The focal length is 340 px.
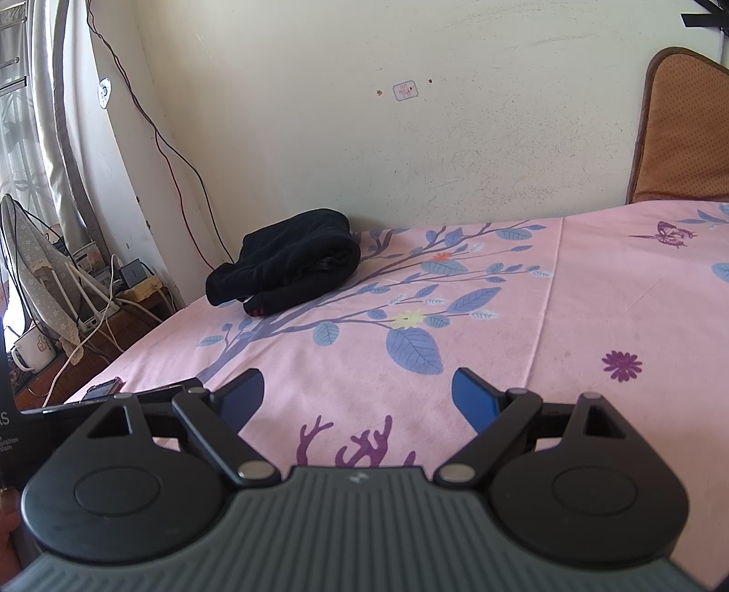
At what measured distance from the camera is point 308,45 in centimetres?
42.8

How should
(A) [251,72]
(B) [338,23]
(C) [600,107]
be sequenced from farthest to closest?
(A) [251,72] > (B) [338,23] > (C) [600,107]

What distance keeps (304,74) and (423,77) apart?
7.97 inches

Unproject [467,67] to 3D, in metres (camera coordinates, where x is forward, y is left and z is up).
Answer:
(0.356, -0.136, 0.318)

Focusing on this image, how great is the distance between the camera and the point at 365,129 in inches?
18.50

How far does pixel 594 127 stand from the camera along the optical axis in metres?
0.32

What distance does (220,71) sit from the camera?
519 millimetres

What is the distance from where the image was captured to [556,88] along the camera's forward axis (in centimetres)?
31.7

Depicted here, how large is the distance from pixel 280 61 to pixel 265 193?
26.0 cm

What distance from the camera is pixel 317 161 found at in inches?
21.08

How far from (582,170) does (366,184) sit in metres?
0.32

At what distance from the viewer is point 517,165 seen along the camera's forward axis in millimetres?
398

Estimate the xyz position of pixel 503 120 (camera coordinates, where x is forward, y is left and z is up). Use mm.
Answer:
(375, -182, 247)

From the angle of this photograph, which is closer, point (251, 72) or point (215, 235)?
point (251, 72)

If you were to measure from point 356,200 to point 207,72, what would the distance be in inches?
17.35

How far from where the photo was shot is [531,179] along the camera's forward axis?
0.40 m

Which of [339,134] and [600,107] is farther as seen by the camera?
[339,134]

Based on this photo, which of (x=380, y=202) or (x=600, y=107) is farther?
(x=380, y=202)

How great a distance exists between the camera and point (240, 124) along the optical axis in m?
0.56

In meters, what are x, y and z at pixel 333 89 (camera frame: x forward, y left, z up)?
(0.456, 0.047, 0.342)

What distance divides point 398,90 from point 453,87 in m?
0.08

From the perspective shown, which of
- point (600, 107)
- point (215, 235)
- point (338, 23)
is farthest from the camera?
point (215, 235)

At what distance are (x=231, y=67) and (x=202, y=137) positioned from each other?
181 millimetres
